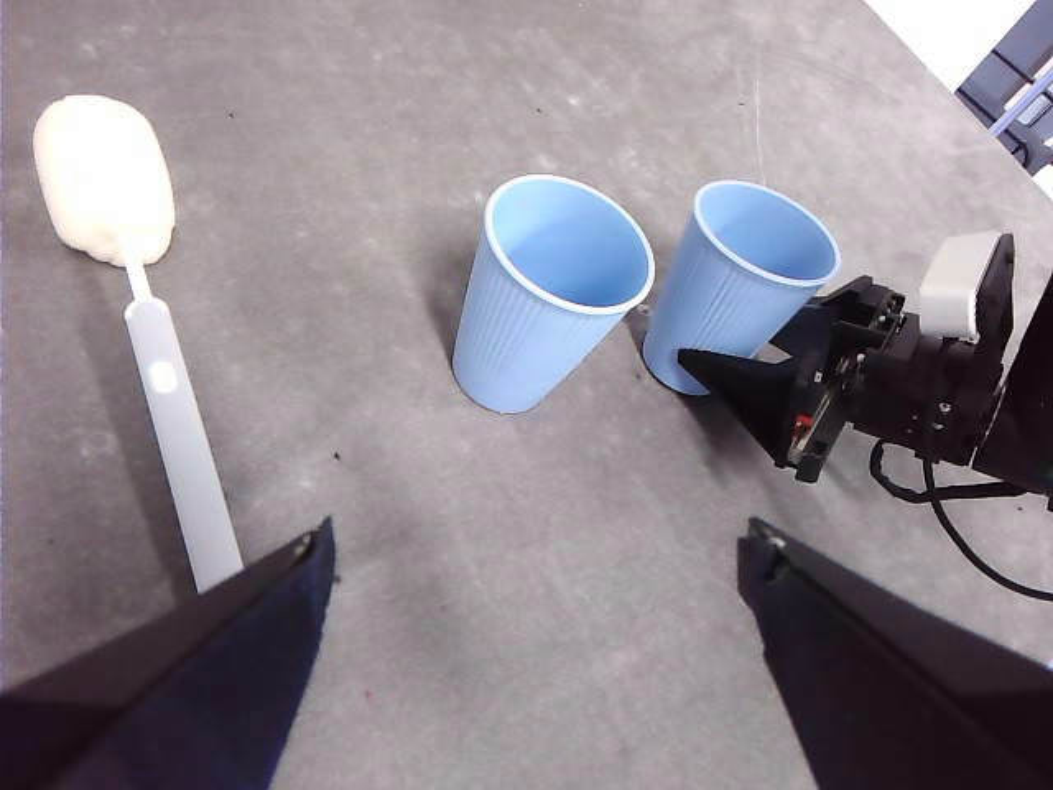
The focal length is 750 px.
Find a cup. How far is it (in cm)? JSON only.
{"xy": [565, 262], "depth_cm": 40.1}
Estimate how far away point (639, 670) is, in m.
0.356
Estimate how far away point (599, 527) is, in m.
0.393
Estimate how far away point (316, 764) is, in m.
0.288
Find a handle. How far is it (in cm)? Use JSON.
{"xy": [191, 473], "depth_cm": 31.5}
